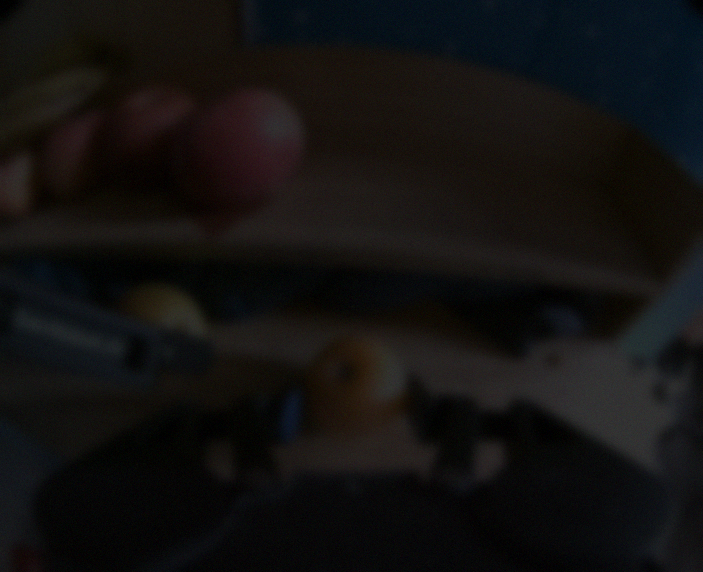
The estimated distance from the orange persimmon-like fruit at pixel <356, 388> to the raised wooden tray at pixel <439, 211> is 9.7 cm.
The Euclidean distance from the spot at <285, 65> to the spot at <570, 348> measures 25.8 cm.
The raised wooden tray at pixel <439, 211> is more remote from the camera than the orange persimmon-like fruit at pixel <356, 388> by 4.3 cm.
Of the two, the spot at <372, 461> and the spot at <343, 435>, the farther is the spot at <372, 461>.
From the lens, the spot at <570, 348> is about 18.7 cm away.
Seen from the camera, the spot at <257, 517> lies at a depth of 4.4 cm.
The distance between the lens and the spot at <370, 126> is 18.7 cm.
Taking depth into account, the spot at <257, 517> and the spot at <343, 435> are 7.7 cm apart.
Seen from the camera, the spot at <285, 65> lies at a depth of 15.7 cm.
